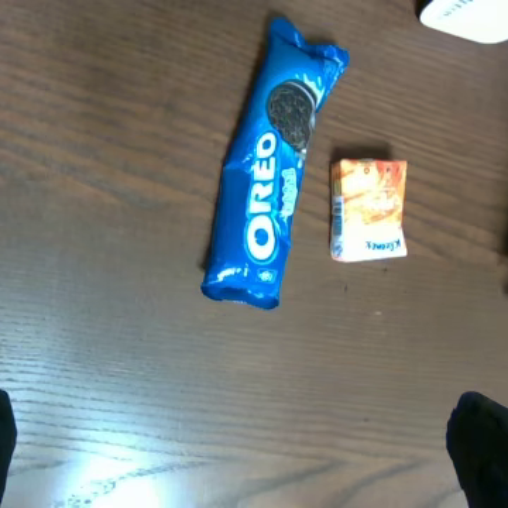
(1) please estimate depth for the blue Oreo pack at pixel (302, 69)
Measure in centimetres. Round it. Answer in JSON.
Solution: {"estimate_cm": 31}
(2) What distance along the pointing axis separates the jaws from the orange packet (centimetres)? Round it. Answer in JSON.
Solution: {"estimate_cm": 25}
(3) Camera view: the blue Oreo pack left or right of the gripper? Answer in JSON.
Solution: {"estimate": "right"}
(4) How much do the fingers need to go left or right to get in line with the orange packet (centimetres)? Round it. Answer in JSON. Count right as positive.
Solution: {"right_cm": 10}
